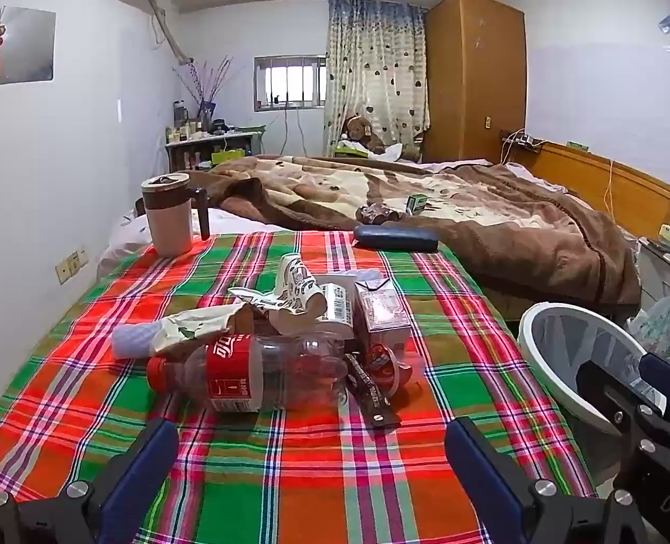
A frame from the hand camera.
**When you look at this photo, can you tell me which of the two, the point at (96,468) or the point at (306,123), is positioned farther away from the camera that took it? Use a full sentence.**
Comparing how far the point at (96,468) and the point at (306,123) are from the camera, the farther is the point at (306,123).

**When you look at this photo, can you tell me which of the two, the point at (161,200) or the point at (243,440), is positioned farther away from the camera that took it? Use a full sentence.**
Comparing how far the point at (161,200) and the point at (243,440) are from the camera, the farther is the point at (161,200).

**When you look at this photo, can you tell me which of the two, the point at (381,436) or the point at (166,279), is positioned farther away from the camera that took it? Use a full sentence.**
Comparing how far the point at (381,436) and the point at (166,279) are from the camera, the farther is the point at (166,279).

**Guess how far the point at (79,129) is from the lens. Report lengths in centimetres. Round it. Use a full sentence.**
Judging by eye, the point at (79,129) is 112 cm from the camera.

**So how far is the point at (161,200) from the point at (79,129)? Report lengths in centimetres. Round it. Reply in plain English.**
Straight-line distance, the point at (161,200) to the point at (79,129): 133 cm.

